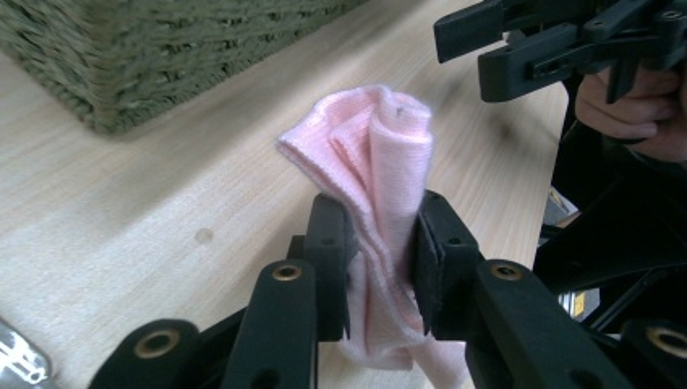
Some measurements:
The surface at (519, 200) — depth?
244 mm
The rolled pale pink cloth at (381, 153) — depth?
82 mm
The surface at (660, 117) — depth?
201 mm
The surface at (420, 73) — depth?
251 mm
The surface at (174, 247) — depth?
123 mm
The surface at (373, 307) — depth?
94 mm
